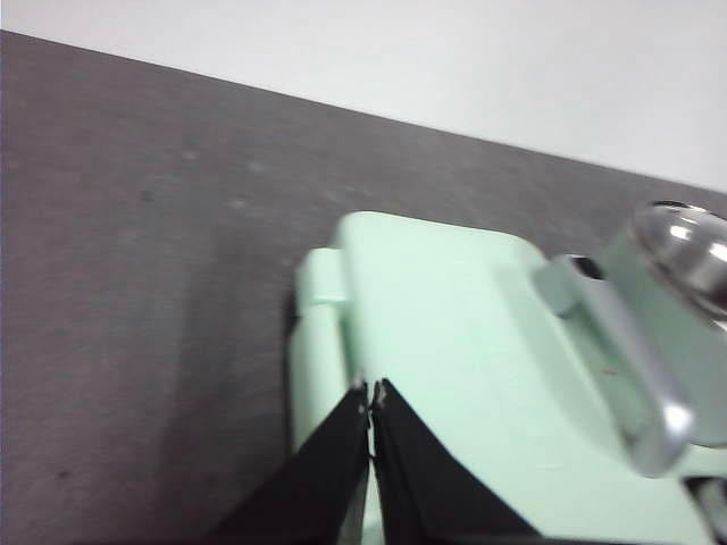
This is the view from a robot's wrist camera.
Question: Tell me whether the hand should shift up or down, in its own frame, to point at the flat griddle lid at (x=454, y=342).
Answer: down

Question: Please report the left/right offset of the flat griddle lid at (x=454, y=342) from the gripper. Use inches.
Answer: 1.8 in right

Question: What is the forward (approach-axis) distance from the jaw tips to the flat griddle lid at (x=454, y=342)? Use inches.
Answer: 6.1 in

